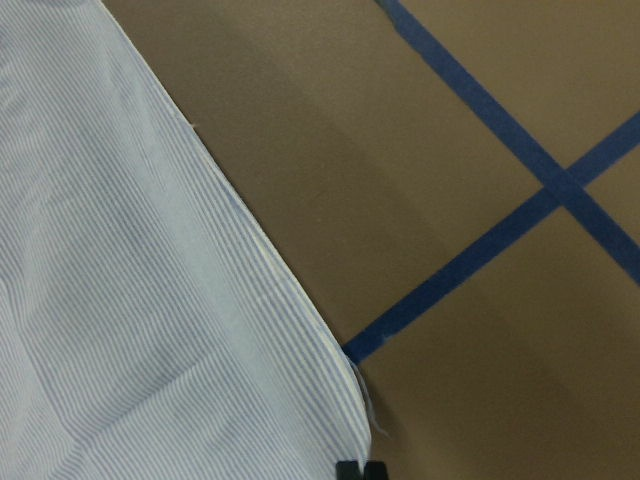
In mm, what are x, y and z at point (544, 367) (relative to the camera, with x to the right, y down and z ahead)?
(88, 51, 181)

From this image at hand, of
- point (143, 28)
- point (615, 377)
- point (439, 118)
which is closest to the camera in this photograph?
point (615, 377)

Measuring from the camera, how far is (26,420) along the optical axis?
9.04 inches

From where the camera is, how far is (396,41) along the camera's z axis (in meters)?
0.211

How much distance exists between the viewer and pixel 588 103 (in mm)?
188

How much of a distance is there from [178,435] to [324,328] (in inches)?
3.32

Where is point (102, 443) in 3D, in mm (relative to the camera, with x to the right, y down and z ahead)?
(-103, 97, 218)

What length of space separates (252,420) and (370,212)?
0.105m

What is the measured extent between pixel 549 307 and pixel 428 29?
5.16 inches

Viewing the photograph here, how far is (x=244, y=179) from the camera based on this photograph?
221 millimetres

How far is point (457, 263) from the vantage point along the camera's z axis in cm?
19.4

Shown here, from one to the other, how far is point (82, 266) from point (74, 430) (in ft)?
0.259

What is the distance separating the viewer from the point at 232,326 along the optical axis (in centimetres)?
20.7

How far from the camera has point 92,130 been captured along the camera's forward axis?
0.805 feet

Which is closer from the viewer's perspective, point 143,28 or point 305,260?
point 305,260

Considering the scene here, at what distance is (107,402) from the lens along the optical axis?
0.716 ft

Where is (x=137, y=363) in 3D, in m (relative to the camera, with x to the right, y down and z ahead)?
(-0.086, 0.059, 0.217)

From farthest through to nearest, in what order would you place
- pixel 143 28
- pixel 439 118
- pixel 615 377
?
pixel 143 28 > pixel 439 118 > pixel 615 377

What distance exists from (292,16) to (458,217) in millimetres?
127

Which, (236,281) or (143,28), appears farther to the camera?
(143,28)

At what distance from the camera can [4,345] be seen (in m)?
0.240

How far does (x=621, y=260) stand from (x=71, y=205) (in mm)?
255

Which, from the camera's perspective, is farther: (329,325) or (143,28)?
(143,28)
